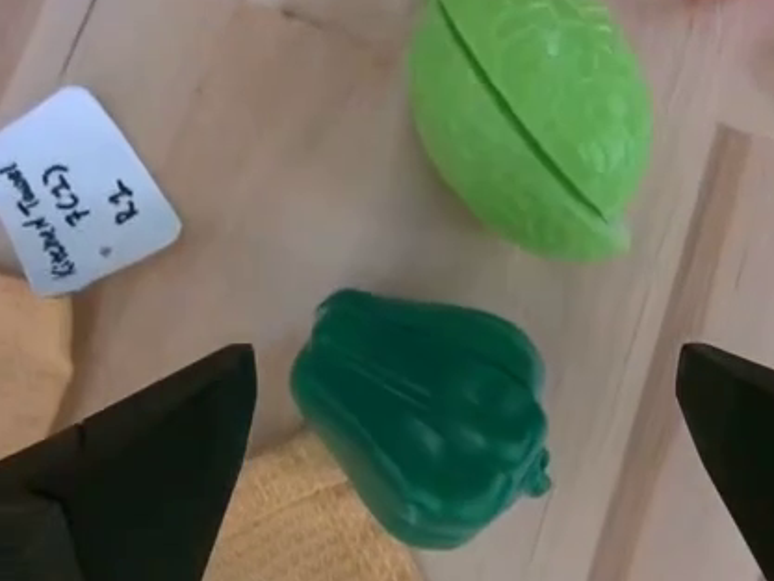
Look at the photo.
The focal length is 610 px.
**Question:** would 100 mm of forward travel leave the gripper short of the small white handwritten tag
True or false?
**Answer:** False

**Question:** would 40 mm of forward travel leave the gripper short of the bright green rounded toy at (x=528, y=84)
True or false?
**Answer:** False

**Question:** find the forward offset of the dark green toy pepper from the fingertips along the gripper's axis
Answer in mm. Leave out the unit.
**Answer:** 5

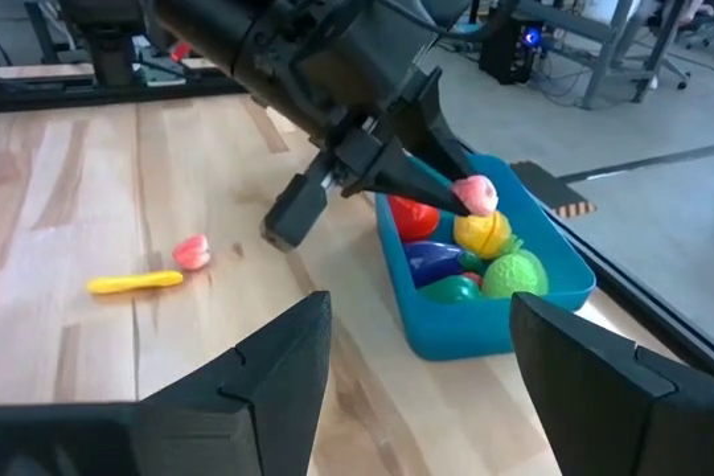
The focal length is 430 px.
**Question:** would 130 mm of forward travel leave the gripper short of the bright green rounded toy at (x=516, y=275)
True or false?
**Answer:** True

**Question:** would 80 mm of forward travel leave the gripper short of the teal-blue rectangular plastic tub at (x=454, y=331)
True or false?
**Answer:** True

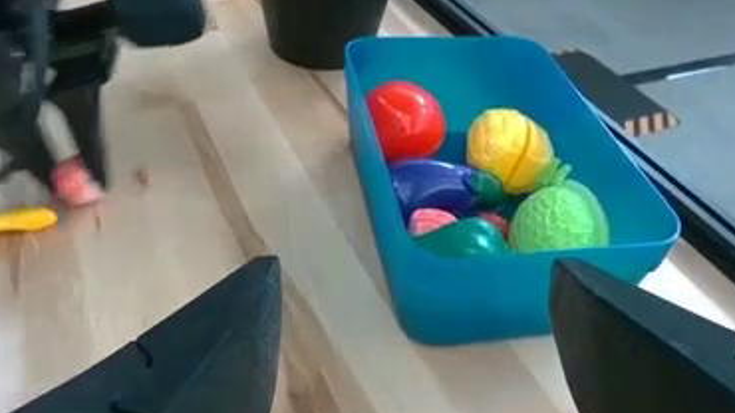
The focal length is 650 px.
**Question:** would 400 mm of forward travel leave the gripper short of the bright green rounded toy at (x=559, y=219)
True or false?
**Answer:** False

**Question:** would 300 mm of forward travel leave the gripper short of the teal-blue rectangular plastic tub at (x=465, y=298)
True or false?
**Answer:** False

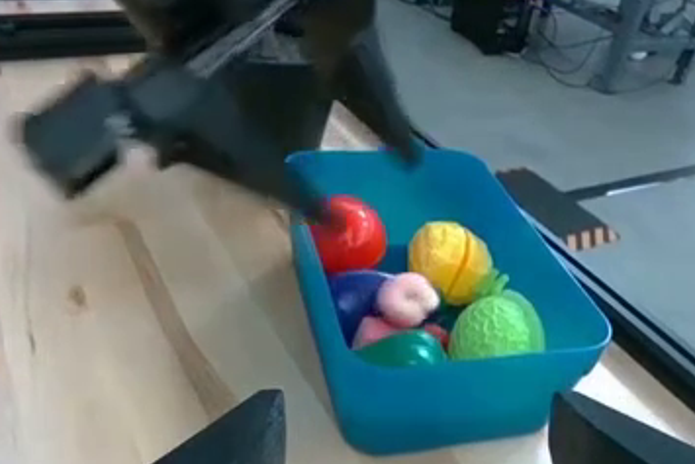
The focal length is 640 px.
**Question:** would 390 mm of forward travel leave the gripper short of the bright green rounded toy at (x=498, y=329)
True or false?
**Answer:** False

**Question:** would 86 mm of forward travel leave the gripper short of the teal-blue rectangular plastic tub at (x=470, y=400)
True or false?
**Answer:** True

